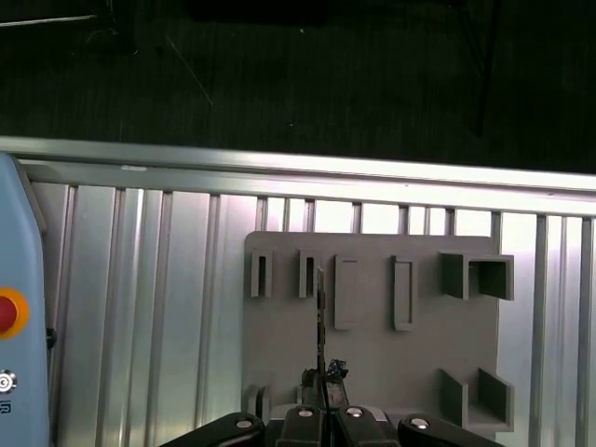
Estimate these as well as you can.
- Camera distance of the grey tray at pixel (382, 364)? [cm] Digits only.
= 29.7
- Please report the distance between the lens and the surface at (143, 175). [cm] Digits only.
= 30.6
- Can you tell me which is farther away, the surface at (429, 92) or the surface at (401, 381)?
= surface at (429, 92)
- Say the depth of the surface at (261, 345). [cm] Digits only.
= 29.6
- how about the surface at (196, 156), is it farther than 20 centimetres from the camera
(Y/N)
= Y
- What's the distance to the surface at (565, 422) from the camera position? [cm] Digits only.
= 30.5
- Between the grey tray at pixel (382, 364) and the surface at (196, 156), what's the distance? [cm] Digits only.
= 22.8
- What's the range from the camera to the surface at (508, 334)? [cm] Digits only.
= 30.6
